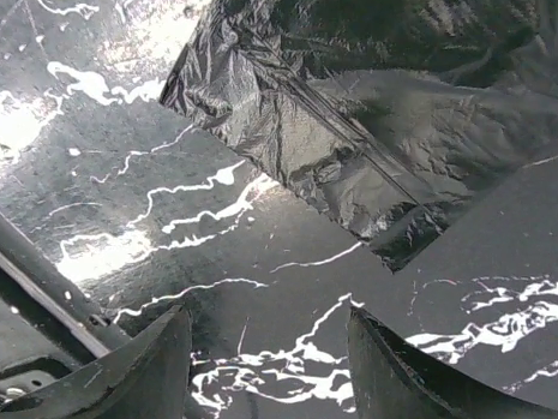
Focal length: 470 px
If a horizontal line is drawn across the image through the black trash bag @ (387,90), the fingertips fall below it.
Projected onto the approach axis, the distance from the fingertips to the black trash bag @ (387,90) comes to 6.2 cm.
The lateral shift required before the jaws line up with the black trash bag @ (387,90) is 3.9 cm to the right.
